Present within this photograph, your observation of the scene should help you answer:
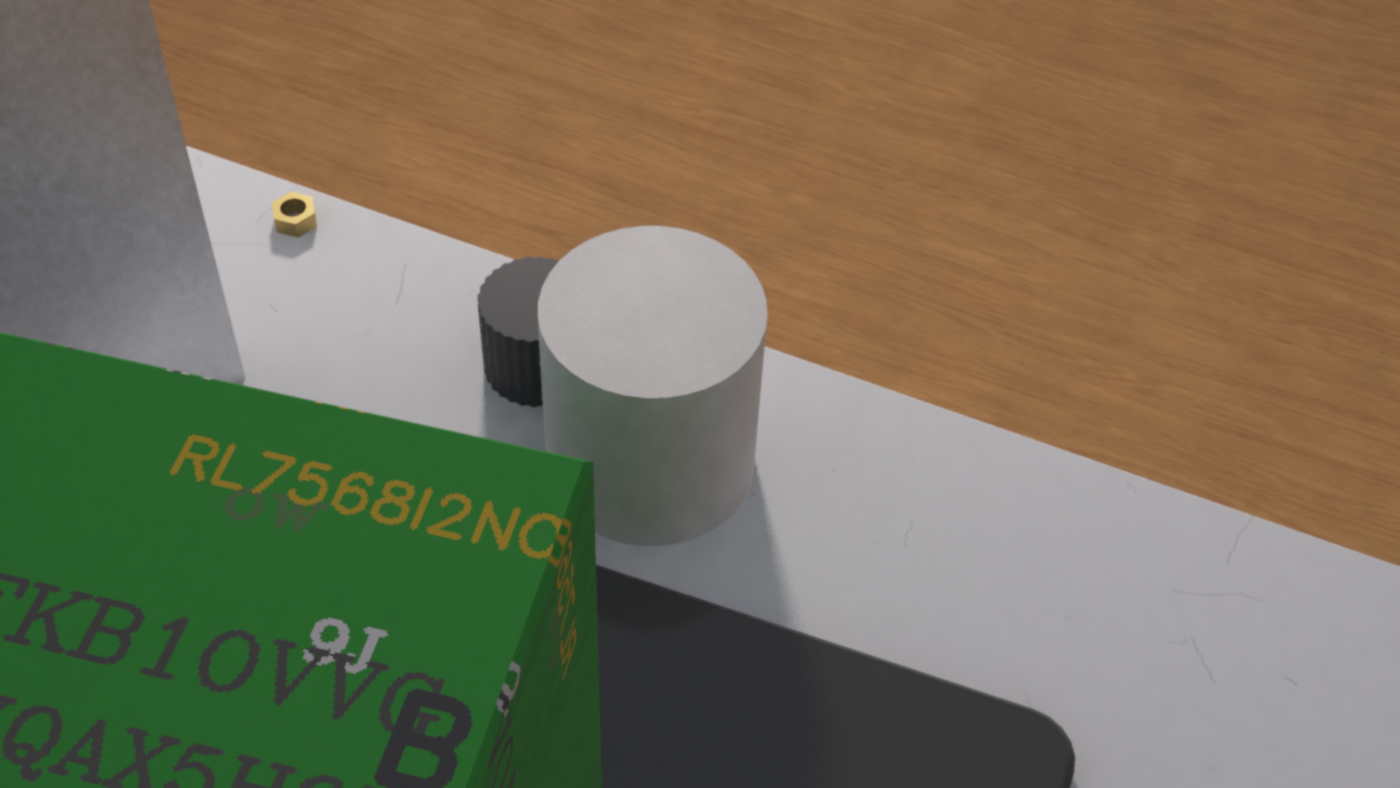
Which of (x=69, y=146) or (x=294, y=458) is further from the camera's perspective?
(x=69, y=146)

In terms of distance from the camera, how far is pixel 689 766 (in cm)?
34.6

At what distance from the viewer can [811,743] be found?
350 mm

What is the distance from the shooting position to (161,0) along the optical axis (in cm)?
163.3

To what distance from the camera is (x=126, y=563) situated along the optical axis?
0.188 metres

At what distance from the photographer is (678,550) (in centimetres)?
38.7

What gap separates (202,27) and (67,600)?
151.3 cm

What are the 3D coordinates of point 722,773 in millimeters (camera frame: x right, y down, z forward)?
(4, 71, 345)

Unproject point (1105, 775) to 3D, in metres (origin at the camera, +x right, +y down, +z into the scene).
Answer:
(0.079, 0.074, 0.357)

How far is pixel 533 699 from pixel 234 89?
1.450 metres

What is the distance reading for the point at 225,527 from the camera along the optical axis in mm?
191

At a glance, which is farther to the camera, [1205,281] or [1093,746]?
[1205,281]

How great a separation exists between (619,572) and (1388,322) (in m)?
1.199

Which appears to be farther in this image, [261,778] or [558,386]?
[558,386]

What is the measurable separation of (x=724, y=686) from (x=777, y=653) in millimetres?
13

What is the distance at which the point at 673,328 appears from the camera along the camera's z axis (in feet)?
1.179

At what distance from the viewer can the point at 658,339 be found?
0.357 m

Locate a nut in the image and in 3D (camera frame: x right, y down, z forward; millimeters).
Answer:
(292, 207), at (-98, -45, 443)
